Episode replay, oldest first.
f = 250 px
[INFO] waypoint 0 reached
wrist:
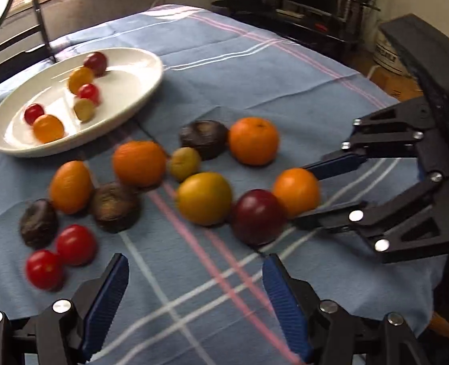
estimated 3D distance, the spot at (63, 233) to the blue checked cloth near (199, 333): 11 cm
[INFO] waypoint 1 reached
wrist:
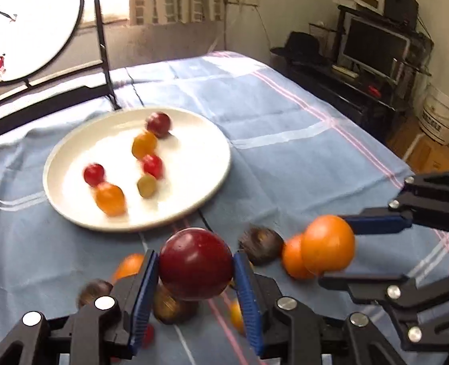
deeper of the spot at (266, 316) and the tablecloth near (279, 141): the tablecloth near (279, 141)
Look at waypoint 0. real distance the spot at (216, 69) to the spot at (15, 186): 32 cm
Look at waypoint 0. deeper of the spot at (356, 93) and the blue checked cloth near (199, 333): the spot at (356, 93)
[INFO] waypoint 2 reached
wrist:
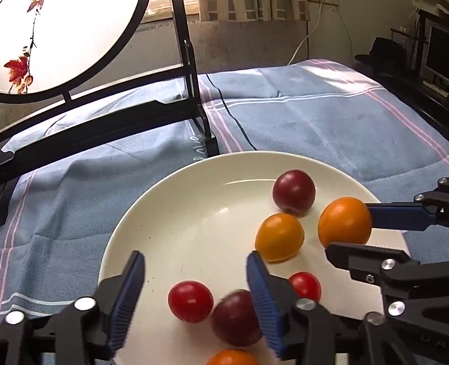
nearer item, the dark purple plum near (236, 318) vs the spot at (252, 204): the dark purple plum near (236, 318)
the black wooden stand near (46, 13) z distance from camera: 18 cm
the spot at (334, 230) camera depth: 14 cm
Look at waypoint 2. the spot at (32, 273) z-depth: 18 cm
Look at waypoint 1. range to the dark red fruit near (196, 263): 10 cm
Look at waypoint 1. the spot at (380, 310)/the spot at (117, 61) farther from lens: the spot at (117, 61)
